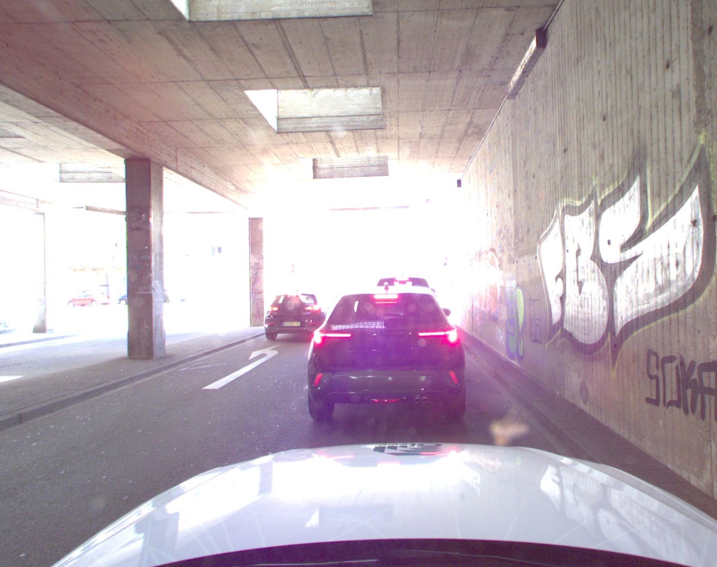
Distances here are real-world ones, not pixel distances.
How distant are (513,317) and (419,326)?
3.46m

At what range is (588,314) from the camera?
4331 millimetres

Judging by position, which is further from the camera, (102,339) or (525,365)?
(102,339)

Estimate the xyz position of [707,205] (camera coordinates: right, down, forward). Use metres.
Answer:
(2.31, -0.51, 2.54)

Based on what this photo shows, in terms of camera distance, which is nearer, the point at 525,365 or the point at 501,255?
the point at 525,365

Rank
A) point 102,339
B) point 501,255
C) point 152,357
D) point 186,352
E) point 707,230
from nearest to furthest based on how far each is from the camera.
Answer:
1. point 707,230
2. point 501,255
3. point 152,357
4. point 186,352
5. point 102,339

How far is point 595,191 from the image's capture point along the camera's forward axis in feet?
13.5

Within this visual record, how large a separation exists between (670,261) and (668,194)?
50 cm

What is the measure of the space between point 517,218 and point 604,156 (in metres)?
3.04

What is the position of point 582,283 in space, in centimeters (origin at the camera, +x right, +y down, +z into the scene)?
(253, 0, 445)

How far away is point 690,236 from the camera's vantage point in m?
2.70

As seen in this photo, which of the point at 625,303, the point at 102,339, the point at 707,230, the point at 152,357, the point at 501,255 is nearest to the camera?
the point at 707,230

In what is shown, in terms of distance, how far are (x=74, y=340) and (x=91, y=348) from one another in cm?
362

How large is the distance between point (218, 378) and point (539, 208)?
5.82 m

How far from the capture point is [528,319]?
6.46 m

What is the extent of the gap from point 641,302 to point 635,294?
0.12 metres

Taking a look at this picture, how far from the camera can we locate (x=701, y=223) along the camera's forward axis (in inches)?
102

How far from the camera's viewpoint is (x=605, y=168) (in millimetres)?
3884

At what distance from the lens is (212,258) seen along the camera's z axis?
164 ft

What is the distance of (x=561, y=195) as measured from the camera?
504 cm

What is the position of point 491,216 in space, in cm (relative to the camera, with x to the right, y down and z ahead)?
(297, -144, 891)

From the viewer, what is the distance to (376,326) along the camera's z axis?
4461 mm

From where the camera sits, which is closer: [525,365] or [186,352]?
[525,365]
